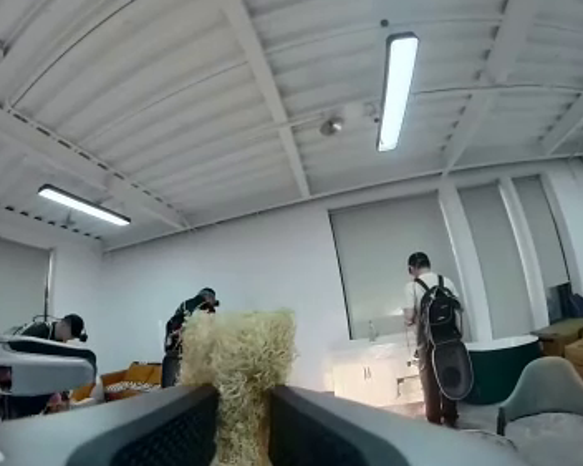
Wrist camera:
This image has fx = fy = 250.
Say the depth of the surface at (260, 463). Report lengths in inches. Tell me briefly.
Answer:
The distance from the camera to the surface at (260, 463) is 3.4in.
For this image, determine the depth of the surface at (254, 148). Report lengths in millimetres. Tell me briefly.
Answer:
The surface at (254, 148) appears at a camera distance of 2458mm.
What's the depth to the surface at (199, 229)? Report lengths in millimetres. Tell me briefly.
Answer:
The distance from the camera to the surface at (199, 229) is 3665mm.
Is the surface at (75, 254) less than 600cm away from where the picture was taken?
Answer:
yes
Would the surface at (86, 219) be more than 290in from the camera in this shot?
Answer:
no
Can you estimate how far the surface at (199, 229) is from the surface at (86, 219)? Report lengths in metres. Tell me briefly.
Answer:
The distance of the surface at (86, 219) from the surface at (199, 229) is about 1.796m.
